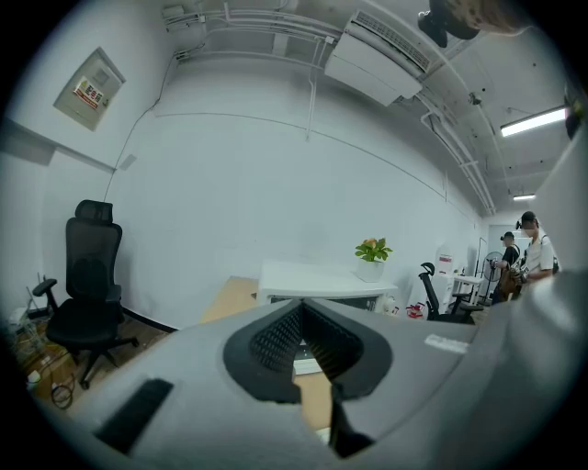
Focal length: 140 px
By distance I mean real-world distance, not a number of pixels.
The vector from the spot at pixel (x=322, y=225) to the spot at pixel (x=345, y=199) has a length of 343 mm.
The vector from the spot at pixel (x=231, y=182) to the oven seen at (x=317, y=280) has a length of 1018 mm.
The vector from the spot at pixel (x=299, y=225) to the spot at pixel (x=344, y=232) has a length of 426 mm.
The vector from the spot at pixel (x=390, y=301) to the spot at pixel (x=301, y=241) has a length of 839 mm.
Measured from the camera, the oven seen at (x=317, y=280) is 369 mm away.
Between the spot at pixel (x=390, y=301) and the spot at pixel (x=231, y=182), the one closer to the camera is the spot at pixel (x=390, y=301).
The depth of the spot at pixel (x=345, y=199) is 1227 mm.
